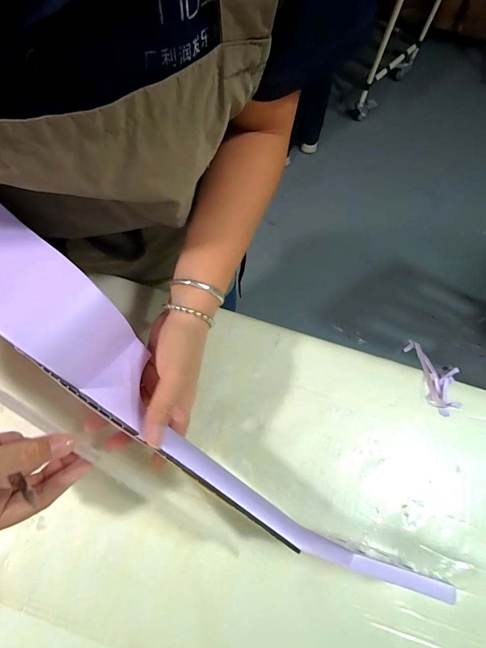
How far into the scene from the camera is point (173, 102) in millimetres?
175

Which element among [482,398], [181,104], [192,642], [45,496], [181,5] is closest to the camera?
[181,5]

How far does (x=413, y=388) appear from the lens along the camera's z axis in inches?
14.51

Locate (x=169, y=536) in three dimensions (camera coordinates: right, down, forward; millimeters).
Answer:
(-68, 198, 296)

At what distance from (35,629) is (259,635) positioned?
0.19 meters

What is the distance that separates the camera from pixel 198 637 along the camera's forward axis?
26.7 centimetres

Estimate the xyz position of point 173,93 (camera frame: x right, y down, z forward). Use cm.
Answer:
(-3.8, -12.4, 17.1)

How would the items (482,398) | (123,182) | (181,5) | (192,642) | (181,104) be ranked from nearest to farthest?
1. (181,5)
2. (181,104)
3. (123,182)
4. (192,642)
5. (482,398)

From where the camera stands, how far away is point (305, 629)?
27.8cm

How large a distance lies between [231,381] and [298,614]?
0.710ft

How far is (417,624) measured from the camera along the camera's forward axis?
284 millimetres

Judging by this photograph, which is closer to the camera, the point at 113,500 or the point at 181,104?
the point at 181,104

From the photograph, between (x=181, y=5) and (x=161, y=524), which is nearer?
(x=181, y=5)

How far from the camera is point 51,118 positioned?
0.16 meters

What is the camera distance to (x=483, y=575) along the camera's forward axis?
295mm

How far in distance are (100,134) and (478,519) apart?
1.482ft

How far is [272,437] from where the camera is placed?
338 mm

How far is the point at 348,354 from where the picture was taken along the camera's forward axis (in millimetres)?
386

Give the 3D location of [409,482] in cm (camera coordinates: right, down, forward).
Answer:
(17.1, 16.3, 32.5)

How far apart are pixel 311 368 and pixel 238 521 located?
0.580ft

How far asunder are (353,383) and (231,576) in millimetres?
226

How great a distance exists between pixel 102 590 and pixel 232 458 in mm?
156

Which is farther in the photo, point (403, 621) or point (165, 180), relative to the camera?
point (403, 621)
